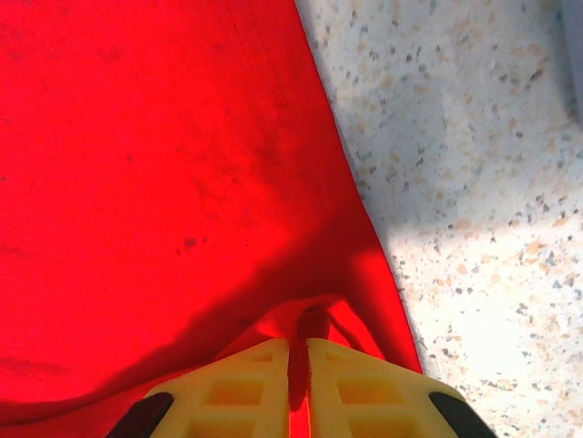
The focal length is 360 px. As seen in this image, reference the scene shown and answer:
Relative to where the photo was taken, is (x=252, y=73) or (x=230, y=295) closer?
(x=252, y=73)

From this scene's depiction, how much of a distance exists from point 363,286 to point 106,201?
0.332 ft

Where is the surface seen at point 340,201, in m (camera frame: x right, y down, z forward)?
(0.015, -0.007, 0.114)

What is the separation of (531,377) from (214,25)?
153mm

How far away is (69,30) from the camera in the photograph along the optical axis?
123 mm

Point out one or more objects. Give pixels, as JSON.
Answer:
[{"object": "cloth", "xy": [299, 366]}]

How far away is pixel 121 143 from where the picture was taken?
12.9 centimetres

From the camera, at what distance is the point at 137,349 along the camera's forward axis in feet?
0.492

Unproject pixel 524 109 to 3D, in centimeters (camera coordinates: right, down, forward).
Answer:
(6.5, -3.2, 9.8)

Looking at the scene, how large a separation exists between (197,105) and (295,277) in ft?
0.220

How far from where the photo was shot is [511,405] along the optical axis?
0.120 m

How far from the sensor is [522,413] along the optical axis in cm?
12.0

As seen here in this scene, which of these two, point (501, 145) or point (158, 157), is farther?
point (158, 157)

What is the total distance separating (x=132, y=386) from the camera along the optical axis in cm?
15.6

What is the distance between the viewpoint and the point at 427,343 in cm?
12.3

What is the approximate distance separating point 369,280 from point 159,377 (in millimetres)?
100

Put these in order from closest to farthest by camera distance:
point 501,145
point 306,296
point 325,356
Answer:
point 325,356 < point 501,145 < point 306,296

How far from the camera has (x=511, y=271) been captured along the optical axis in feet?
0.361
